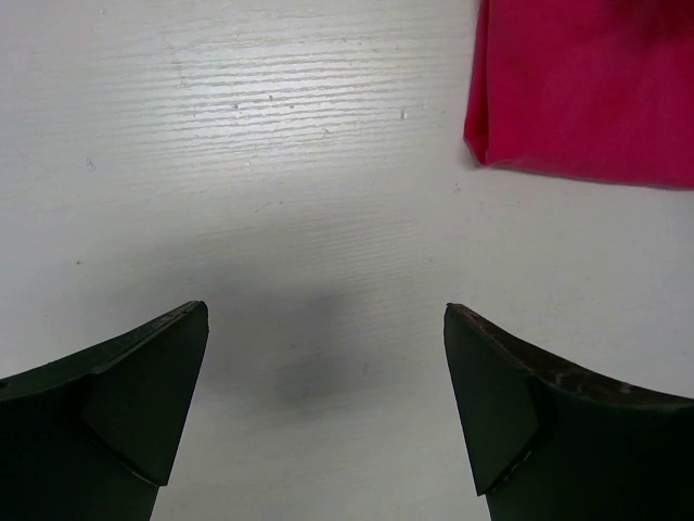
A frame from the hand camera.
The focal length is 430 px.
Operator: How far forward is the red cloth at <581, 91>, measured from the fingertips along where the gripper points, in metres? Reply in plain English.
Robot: Along the tool axis, the red cloth at <581, 91> sits beyond the tool tip by 0.150 m.
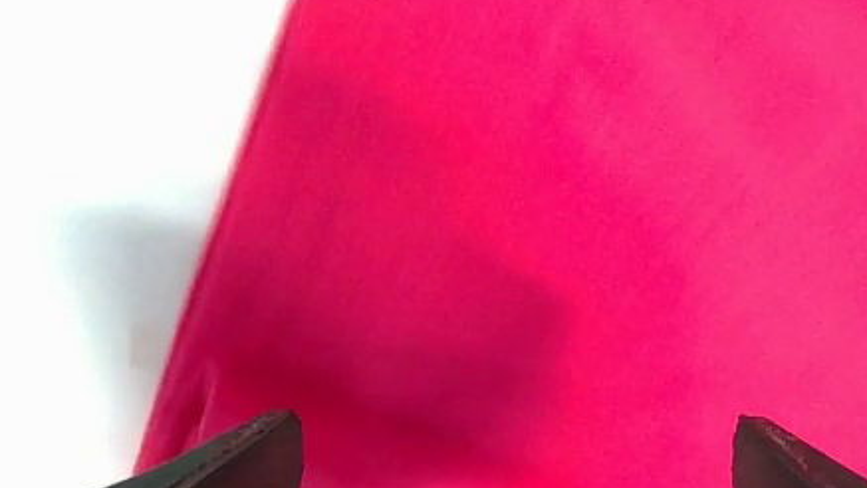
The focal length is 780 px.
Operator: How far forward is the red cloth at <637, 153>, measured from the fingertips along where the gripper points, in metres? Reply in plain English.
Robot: Along the tool axis, the red cloth at <637, 153> sits beyond the tool tip by 0.082 m.
